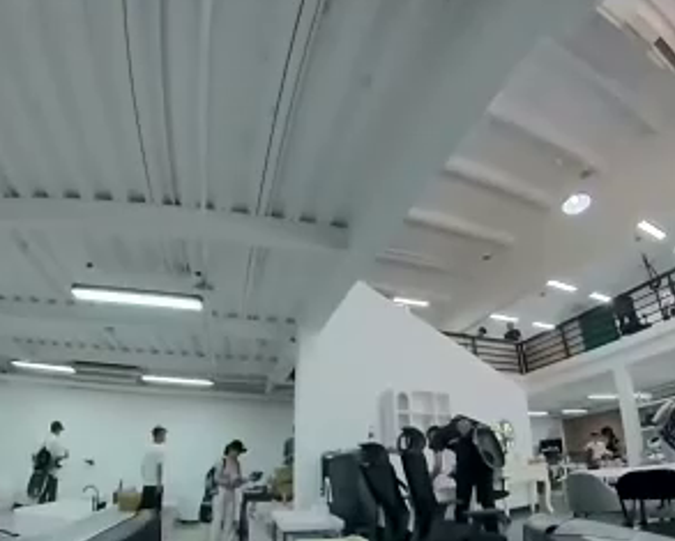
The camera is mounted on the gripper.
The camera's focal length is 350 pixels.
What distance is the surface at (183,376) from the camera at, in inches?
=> 200.3 in
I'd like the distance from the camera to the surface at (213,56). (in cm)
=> 144.9 cm
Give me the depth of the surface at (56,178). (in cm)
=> 191.2 cm
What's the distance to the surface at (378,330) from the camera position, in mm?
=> 4607 mm
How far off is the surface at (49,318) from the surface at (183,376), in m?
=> 2.345 m
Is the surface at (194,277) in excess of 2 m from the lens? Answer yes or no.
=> yes
